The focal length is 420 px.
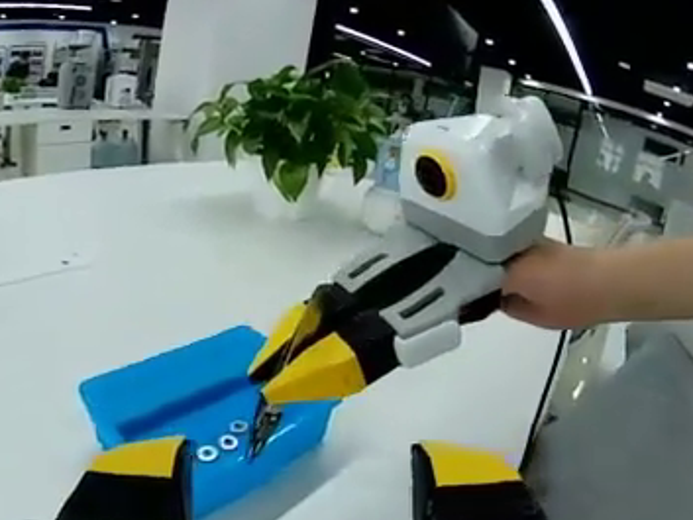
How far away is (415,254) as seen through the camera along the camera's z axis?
22.9 centimetres

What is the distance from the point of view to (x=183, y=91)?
2.782 m

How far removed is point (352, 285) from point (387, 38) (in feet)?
17.512

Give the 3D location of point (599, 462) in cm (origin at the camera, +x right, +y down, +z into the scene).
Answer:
(20.7, 16.3, 25.9)

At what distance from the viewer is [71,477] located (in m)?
0.215

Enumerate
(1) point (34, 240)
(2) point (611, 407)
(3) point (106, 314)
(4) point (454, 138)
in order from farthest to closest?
(1) point (34, 240) > (3) point (106, 314) > (2) point (611, 407) > (4) point (454, 138)

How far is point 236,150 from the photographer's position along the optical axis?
2.618ft

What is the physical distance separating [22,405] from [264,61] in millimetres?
3023

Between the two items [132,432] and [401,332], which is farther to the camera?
[132,432]

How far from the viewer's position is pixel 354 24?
4600mm

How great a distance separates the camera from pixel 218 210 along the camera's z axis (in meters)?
0.814

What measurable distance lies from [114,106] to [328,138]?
2861 millimetres

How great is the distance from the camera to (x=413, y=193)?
0.226 m

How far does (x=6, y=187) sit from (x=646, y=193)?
19.301 feet

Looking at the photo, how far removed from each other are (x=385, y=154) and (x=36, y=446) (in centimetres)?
74.5

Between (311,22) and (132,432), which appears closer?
(132,432)

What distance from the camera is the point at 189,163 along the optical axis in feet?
3.860

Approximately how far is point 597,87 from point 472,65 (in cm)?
401.9

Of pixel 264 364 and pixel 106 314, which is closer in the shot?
pixel 264 364

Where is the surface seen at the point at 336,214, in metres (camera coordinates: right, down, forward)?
(-0.022, -0.102, 0.938)

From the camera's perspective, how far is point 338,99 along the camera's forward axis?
71.2 cm

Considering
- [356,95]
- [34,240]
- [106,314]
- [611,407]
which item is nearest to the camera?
[611,407]

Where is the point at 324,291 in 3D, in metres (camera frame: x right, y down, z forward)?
(-0.012, 0.017, 0.226)
